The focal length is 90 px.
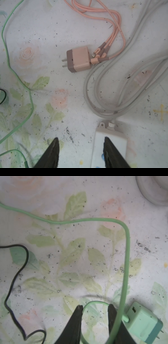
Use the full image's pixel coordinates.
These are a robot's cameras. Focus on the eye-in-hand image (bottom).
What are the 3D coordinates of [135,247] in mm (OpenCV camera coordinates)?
(89, -20, 154)

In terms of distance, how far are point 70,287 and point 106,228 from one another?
0.368 feet

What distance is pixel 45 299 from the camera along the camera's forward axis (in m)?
0.172

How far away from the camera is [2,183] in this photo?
0.161m

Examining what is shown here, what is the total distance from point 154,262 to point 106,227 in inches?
4.06

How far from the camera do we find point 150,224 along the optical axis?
5.87 inches

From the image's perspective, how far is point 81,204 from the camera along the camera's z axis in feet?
0.508

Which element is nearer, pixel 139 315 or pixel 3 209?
pixel 139 315

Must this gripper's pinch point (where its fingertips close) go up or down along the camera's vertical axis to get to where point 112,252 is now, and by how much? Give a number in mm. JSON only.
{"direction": "up", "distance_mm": 60}

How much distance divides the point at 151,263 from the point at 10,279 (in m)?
0.242

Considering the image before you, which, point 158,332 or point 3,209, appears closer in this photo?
point 158,332

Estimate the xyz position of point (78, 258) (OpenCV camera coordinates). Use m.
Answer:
(-0.009, -0.003, 0.163)

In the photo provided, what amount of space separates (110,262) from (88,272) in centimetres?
4.1

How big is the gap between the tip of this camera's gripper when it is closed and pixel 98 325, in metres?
0.099

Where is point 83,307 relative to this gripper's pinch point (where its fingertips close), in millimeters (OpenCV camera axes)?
(-11, 30, 74)

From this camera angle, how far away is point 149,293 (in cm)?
15.9

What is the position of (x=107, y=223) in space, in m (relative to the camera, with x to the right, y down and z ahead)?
(0.040, -0.057, 0.154)

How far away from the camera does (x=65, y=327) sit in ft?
0.233

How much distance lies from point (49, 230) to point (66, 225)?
2.9 centimetres

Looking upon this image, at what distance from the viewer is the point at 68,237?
0.528 ft

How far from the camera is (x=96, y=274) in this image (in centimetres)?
16.3

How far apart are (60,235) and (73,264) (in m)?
0.050

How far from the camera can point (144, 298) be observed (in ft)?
0.526

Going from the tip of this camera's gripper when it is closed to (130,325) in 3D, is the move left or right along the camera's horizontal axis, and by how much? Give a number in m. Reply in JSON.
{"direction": "right", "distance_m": 0.062}
